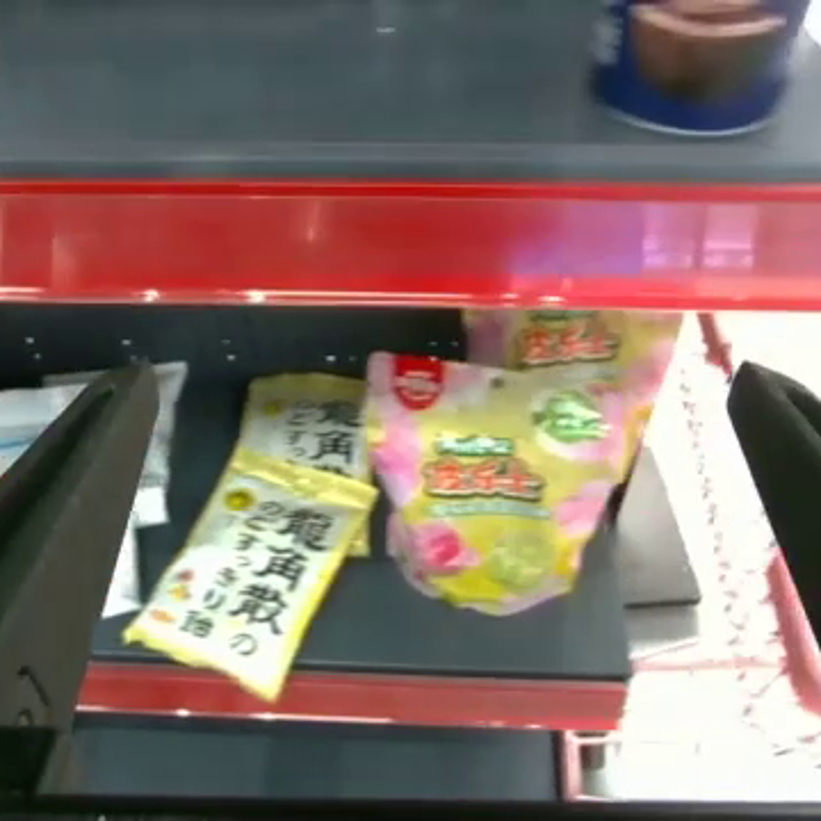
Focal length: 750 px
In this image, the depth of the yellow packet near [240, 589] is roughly 58 centimetres.
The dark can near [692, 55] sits 25 centimetres from the camera.
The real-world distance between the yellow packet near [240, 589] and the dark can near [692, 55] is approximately 47 centimetres.
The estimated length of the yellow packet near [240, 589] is 18 centimetres.
